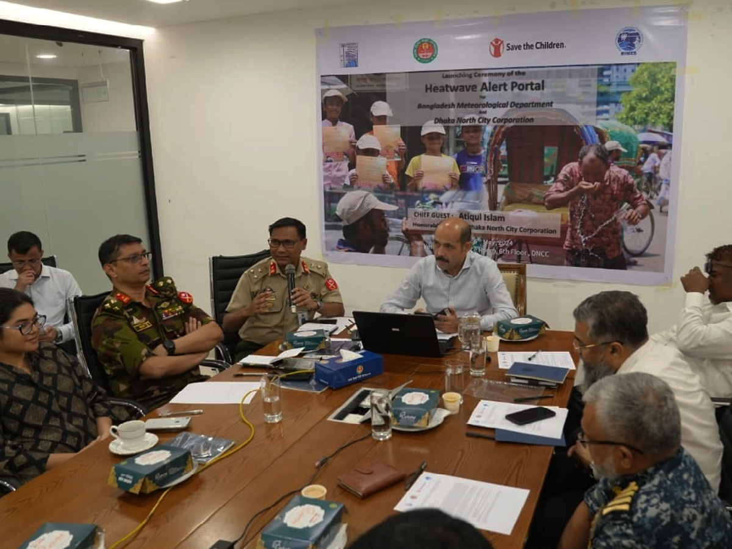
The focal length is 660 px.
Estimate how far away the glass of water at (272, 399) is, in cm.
238.5
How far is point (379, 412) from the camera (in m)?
2.203
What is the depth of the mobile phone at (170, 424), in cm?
234.8
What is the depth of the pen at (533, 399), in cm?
249.2
